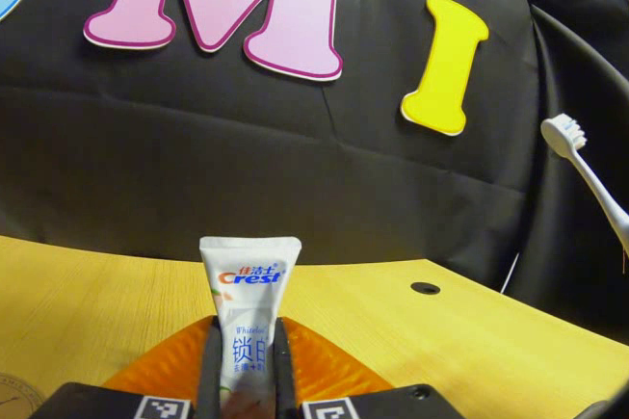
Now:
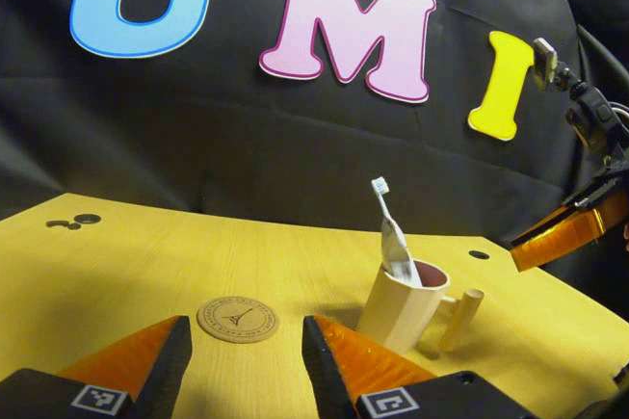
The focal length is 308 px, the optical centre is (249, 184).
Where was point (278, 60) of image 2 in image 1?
[110, 24]
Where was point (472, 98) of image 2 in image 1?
[406, 80]
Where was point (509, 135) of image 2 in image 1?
[456, 128]
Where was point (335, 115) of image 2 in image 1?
[199, 100]
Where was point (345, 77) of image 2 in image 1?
[210, 44]
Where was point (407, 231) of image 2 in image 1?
[320, 261]
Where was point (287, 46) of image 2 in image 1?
[125, 6]
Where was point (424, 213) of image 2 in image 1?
[345, 235]
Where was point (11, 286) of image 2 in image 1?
out of view
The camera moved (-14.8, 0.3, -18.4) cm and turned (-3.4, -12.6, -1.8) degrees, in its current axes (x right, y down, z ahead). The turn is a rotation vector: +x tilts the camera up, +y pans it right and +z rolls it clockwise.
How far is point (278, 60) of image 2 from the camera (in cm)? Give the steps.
Match in image 1: (110, 24)
Lens distortion: too large to triangulate
Estimated depth: about 52.6 cm
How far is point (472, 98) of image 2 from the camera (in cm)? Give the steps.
Match in image 1: (406, 80)
Lens distortion: too large to triangulate
Estimated depth: about 55.9 cm
